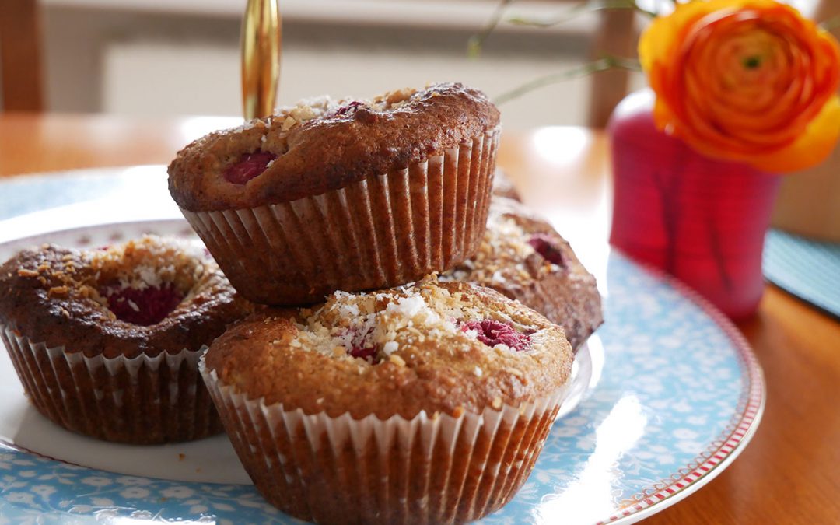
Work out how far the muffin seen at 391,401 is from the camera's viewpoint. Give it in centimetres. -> About 27.1 centimetres.
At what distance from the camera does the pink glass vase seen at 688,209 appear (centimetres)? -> About 42.3 centimetres.
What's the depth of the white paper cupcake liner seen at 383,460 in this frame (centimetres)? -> About 27.6 centimetres.
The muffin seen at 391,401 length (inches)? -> About 2.7 inches.
